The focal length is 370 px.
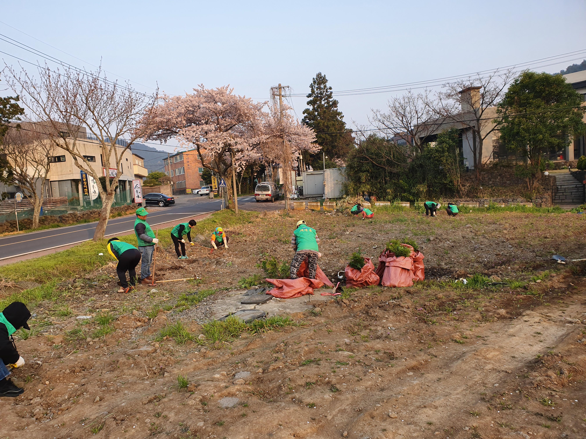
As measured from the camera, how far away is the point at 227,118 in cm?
2305

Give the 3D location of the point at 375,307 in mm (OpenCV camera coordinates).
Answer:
(1292, 1373, 5828)

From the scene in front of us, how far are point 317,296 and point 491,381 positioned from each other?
11.6 feet

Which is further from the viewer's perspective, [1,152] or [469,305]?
[1,152]

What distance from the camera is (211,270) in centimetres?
965

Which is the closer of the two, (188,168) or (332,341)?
(332,341)

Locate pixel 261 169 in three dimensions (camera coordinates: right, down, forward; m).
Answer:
(-4.58, -7.17, 53.91)

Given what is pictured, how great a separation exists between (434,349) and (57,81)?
12.8 metres

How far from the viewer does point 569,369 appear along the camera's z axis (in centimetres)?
350

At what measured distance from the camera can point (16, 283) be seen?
26.7 ft

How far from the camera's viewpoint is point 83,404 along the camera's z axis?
3.69 meters

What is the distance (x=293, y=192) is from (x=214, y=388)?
29.1 m

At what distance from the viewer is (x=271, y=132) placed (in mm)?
24297

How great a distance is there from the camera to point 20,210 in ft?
70.4

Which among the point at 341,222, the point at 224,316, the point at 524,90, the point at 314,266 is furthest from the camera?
the point at 524,90

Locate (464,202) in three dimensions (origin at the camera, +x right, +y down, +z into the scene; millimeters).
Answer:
(9438, -947, 20562)

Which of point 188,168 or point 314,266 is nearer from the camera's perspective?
point 314,266

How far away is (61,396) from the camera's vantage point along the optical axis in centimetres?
386

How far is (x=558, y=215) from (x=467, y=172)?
8448 millimetres

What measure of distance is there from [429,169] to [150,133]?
54.5 ft

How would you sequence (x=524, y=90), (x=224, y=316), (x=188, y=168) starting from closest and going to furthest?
(x=224, y=316) < (x=524, y=90) < (x=188, y=168)

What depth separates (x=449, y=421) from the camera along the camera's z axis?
9.78 ft

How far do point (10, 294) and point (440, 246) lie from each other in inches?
401
